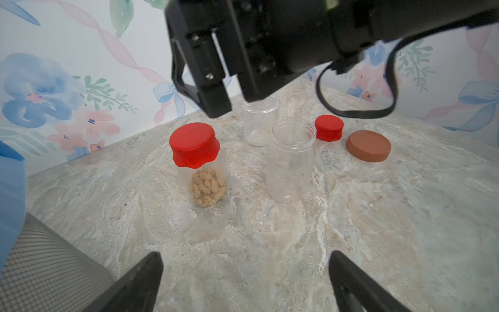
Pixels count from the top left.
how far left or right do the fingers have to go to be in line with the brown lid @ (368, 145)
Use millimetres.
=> Right 259 mm
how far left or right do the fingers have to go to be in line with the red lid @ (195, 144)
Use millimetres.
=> Left 68 mm
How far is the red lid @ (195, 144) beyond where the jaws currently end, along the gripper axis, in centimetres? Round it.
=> 15 cm
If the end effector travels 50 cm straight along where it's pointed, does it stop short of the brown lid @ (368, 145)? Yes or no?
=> No
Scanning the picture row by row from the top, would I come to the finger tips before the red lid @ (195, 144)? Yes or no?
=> No
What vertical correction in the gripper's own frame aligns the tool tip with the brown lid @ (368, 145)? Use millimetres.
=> Down 56 mm
